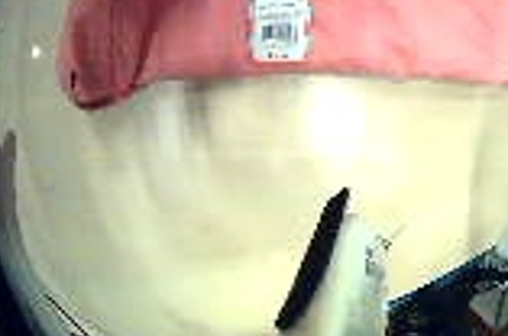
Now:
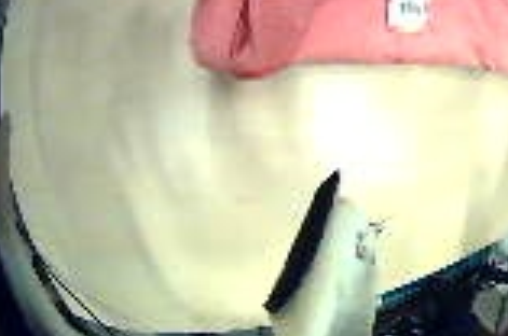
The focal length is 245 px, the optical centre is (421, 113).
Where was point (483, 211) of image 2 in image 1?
[479, 218]
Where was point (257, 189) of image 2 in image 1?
[231, 211]
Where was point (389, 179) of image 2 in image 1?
[375, 194]
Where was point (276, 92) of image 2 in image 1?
[241, 108]
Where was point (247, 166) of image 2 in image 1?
[218, 189]
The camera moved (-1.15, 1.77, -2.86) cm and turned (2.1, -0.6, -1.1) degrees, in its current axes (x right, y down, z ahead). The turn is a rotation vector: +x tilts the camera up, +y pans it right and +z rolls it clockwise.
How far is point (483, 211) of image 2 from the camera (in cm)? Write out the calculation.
Same point in image 1: (479, 218)
Lens distortion: too large to triangulate
Depth by eye ≈ 38.4 cm
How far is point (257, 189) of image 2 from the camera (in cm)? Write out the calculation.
Same point in image 1: (231, 211)
Lens distortion: too large to triangulate
Depth by eye ≈ 19.3 cm
